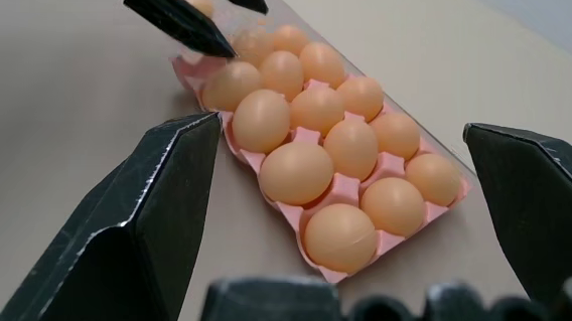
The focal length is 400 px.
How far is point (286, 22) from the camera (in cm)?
49.3
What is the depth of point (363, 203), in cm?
25.4
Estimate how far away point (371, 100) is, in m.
0.325
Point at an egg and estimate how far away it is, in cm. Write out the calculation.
Pixel: (340, 238)
Edges: (308, 224), (375, 251)
Span in pixels = √((375 - 308)² + (251 - 224)²) = 72 px
Physical span ≈ 4.1 cm
Depth = focal length × physical span / span in pixels = 400 × 4.1 / 72 = 22.8 cm
